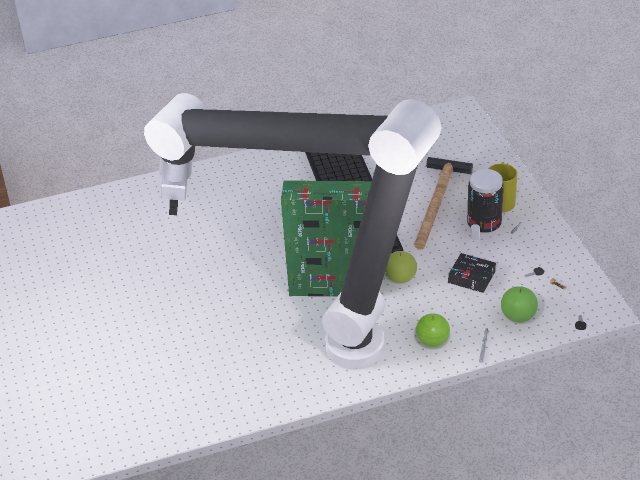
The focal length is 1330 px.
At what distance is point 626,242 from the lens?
4.03m

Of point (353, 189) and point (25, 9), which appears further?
point (25, 9)

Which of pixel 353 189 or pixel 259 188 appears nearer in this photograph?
pixel 353 189

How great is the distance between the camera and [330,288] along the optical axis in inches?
114.73

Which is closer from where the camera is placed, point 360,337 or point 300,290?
point 360,337

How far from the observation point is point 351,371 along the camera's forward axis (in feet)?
9.06

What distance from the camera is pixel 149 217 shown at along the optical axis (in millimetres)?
3165

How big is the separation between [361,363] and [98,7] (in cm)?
262.0

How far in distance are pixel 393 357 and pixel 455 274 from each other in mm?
263

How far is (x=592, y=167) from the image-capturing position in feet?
14.13

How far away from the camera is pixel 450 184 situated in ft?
10.51

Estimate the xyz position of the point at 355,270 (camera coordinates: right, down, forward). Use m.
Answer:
(0.069, 0.060, 2.604)

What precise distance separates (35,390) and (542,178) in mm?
2065

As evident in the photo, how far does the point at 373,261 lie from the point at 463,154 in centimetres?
80.7

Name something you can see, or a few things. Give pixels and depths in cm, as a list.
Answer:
- jar [485,200]: 299.5 cm
- hammer [439,193]: 314.2 cm

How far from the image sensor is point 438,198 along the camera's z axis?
312.9 centimetres

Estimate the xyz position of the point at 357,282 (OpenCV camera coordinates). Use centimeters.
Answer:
(7.4, 8.4, 262.0)

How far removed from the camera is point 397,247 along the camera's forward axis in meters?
3.02
